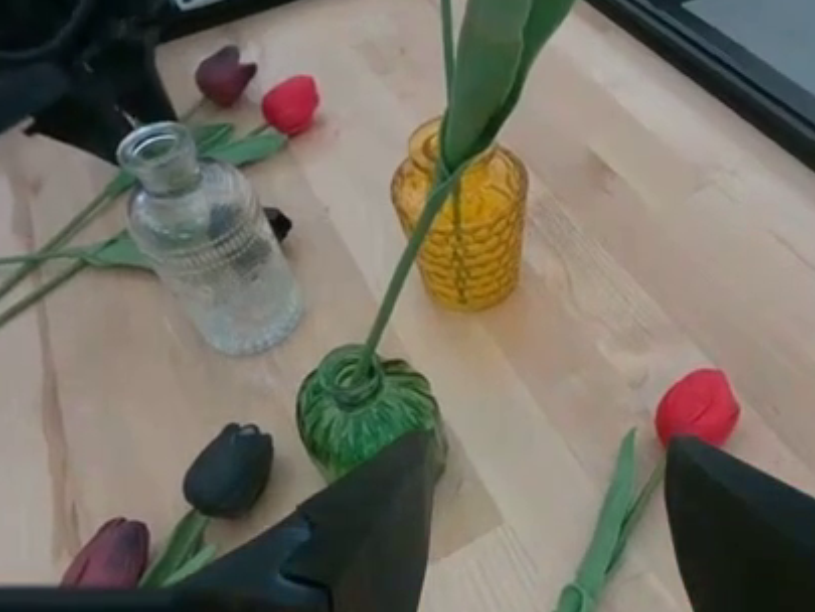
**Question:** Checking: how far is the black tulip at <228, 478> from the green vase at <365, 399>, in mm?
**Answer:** approximately 82 mm

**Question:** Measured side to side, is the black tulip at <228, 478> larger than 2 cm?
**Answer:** yes

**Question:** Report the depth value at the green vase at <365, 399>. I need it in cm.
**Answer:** approximately 27.4 cm

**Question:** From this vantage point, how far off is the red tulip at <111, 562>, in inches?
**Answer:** approximately 10.8 in

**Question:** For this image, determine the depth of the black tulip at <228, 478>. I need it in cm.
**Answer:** approximately 29.9 cm

